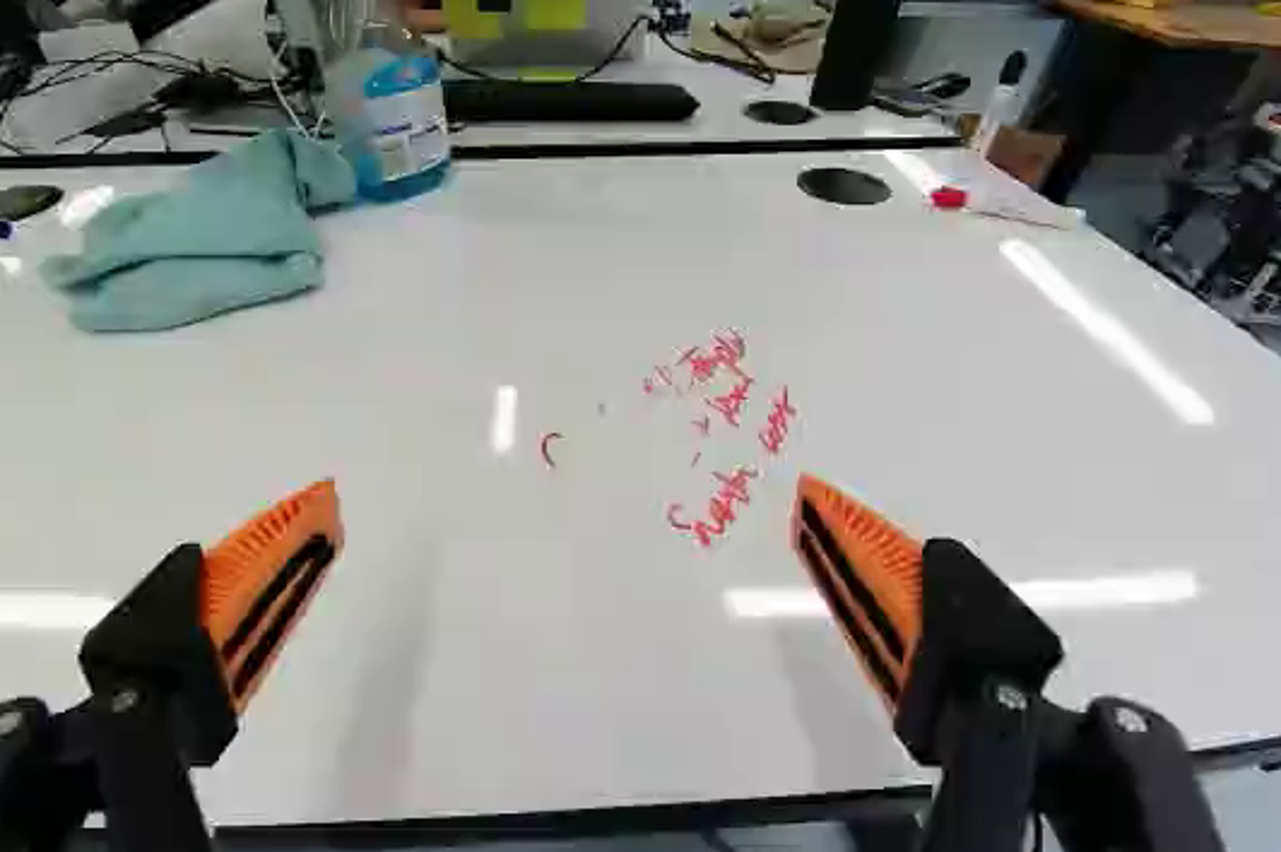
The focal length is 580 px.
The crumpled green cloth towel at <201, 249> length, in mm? 238 millimetres
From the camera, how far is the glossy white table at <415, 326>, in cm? 39.9 centimetres
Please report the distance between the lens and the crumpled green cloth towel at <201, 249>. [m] 0.422 metres
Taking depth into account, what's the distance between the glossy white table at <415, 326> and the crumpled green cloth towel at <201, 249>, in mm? 176 millimetres
